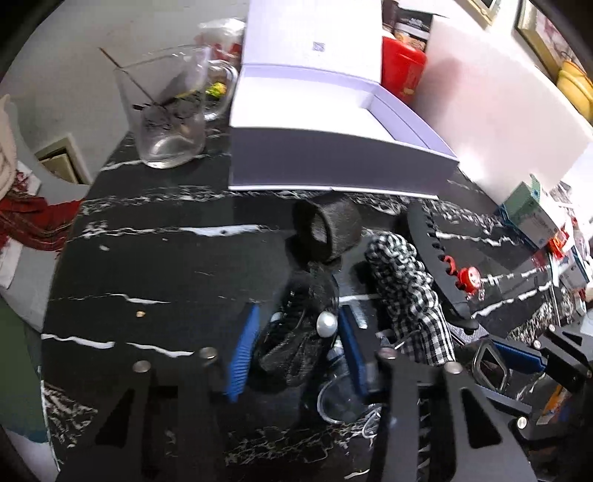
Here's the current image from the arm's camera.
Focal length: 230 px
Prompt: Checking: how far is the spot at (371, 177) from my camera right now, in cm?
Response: 19.1cm

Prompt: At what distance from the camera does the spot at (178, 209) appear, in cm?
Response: 16.2cm

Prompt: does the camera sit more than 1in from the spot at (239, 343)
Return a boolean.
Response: True

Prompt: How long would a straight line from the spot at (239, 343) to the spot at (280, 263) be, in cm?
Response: 7.3cm

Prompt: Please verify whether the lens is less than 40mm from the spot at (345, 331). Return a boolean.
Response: False

